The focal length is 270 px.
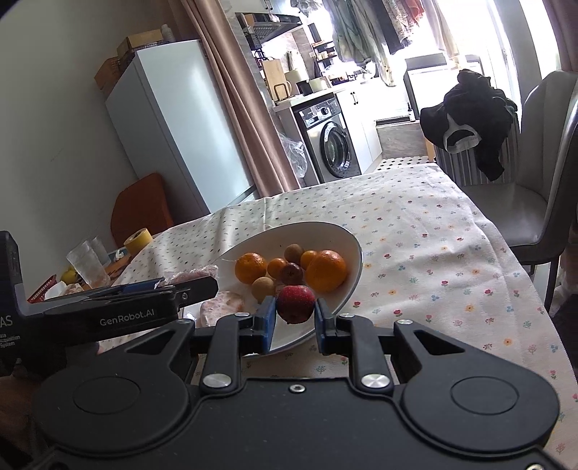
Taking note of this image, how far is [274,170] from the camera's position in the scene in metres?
1.32

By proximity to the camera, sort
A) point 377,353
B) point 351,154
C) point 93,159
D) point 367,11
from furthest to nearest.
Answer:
point 351,154 > point 367,11 > point 93,159 > point 377,353

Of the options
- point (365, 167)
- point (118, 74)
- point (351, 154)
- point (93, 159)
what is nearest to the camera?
point (118, 74)

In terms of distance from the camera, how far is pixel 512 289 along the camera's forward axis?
17.6 cm

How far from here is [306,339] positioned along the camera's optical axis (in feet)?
0.74

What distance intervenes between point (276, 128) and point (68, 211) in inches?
49.07

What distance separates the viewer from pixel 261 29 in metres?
1.53

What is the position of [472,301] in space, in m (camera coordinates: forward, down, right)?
(0.191, 0.054, 0.150)

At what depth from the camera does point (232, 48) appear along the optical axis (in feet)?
3.56

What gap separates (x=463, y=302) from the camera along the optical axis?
0.19m

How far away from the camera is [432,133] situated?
0.98 m

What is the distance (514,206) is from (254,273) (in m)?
0.88

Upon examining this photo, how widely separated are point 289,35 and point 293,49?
192 mm

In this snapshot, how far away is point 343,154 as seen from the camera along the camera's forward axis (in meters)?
1.99

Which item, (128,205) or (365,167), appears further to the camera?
(365,167)

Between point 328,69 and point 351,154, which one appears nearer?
point 351,154

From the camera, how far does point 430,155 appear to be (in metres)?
2.06

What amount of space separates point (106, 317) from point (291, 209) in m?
0.41

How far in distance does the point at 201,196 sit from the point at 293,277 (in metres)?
0.94

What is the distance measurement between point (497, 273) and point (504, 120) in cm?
93.6

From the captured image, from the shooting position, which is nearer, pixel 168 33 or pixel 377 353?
pixel 377 353

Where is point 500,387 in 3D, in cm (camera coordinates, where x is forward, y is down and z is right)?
(4.2, 3.5, 4.8)

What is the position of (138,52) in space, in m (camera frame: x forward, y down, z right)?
(0.771, -0.772, -0.656)
